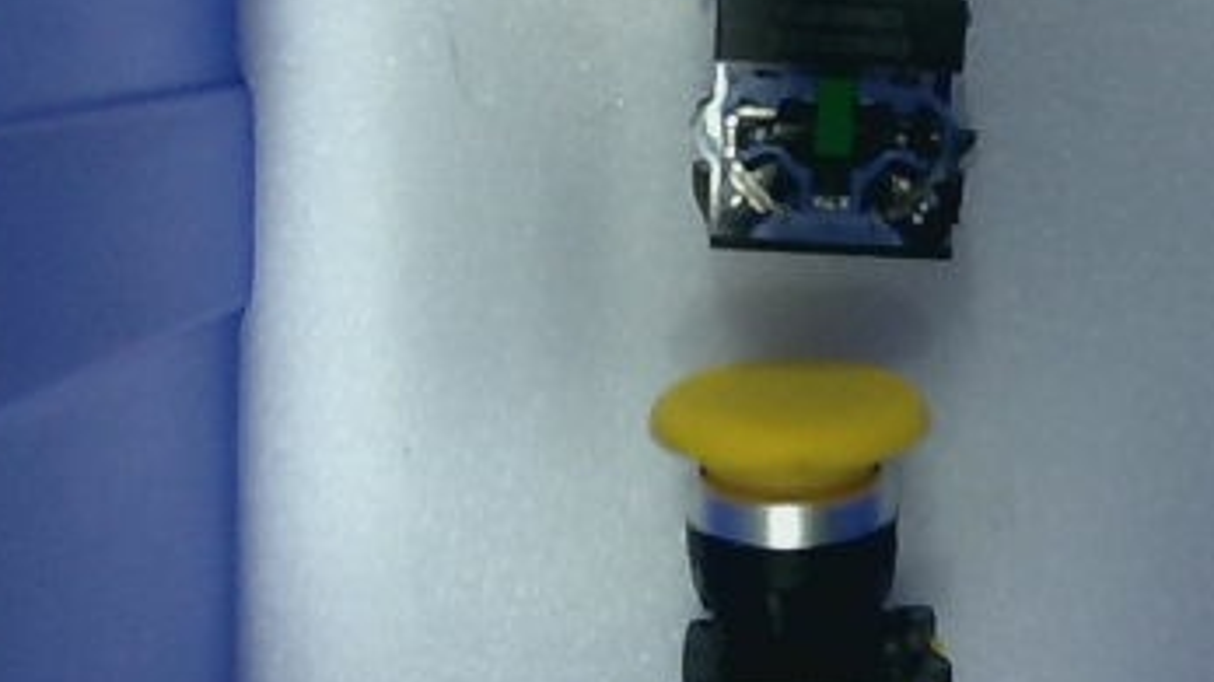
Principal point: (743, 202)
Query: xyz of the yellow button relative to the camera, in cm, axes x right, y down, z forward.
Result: (0.5, 3.1, 21.7)
